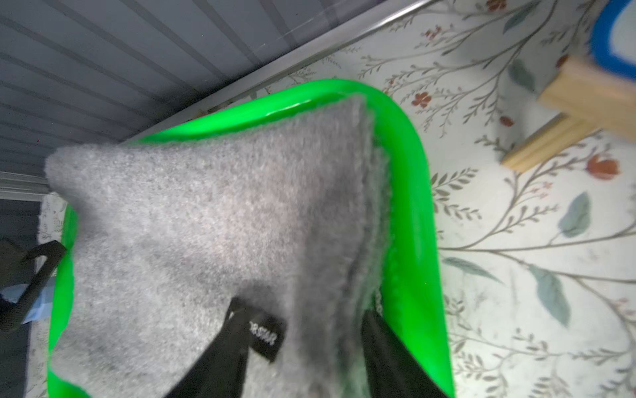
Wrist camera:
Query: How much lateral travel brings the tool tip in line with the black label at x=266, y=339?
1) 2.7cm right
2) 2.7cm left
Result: 2
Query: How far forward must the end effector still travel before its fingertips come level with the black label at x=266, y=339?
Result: 2.2cm
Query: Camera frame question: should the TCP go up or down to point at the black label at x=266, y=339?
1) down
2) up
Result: 1
